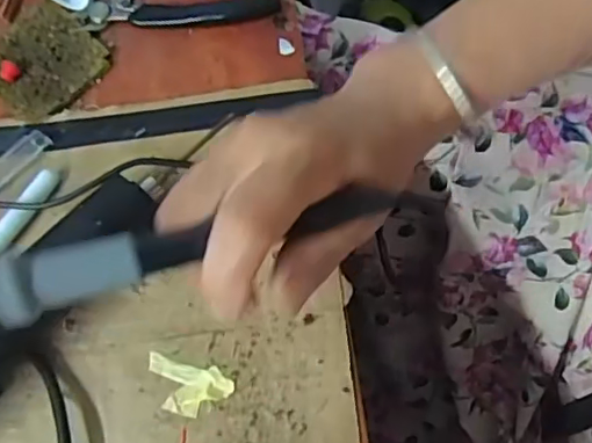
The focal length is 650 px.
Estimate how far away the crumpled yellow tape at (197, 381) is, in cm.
32.9
